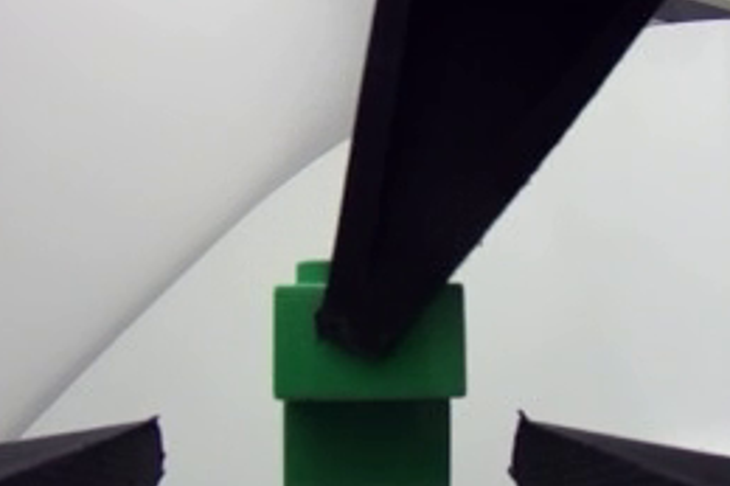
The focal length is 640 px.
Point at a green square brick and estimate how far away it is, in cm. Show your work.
Location: (366, 448)
Edges: (284, 448), (447, 448)
Apparent size = 447 − 284 = 163 px
Physical size ≈ 2.9 cm
Distance from the camera = focal length × physical size / apparent size = 640 × 2.9 / 163 = 11.4 cm
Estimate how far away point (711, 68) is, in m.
0.614
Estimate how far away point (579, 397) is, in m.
0.363
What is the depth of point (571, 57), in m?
0.090
